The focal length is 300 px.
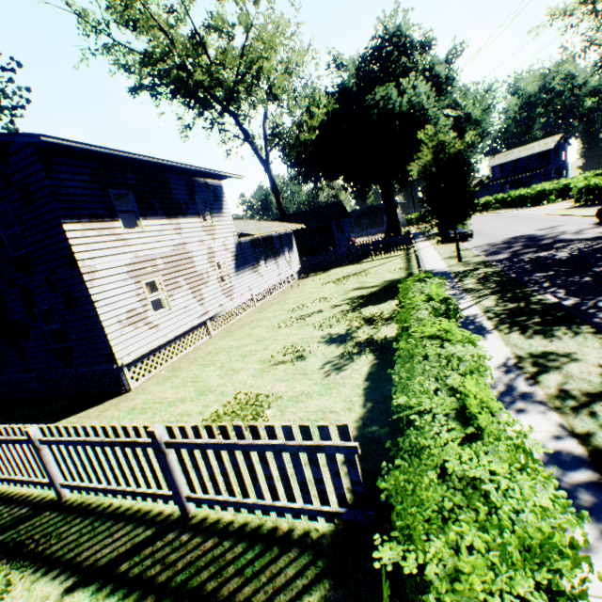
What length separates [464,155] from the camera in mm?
15055

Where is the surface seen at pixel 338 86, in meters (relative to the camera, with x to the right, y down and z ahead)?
(5.05, -29.23, 40.94)

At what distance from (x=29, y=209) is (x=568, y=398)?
1480 centimetres

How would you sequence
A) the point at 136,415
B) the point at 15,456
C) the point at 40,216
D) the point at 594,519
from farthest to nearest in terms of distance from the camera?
1. the point at 40,216
2. the point at 136,415
3. the point at 15,456
4. the point at 594,519

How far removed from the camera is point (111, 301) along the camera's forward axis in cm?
1050

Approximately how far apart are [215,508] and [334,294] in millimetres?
14034

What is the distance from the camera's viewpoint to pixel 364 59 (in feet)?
117

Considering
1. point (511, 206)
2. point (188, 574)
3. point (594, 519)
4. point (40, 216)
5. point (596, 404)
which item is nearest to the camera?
point (594, 519)

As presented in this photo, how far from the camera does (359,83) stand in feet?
126

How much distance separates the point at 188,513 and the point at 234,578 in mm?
1441

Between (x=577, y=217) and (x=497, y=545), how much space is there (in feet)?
101

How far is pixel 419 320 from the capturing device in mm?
6297

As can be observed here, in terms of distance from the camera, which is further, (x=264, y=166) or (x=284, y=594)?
(x=264, y=166)

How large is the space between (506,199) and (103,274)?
184ft

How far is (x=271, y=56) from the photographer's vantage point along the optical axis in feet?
77.6

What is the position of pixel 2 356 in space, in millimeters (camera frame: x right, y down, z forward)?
(-12433, 2291, 12531)

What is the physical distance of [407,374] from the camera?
158 inches

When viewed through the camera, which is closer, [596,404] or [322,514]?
[322,514]

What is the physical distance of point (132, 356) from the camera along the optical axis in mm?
10820

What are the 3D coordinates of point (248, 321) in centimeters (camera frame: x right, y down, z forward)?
(-289, 112, 1667)

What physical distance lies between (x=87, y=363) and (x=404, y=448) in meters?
11.9

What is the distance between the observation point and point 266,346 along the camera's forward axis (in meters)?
11.9
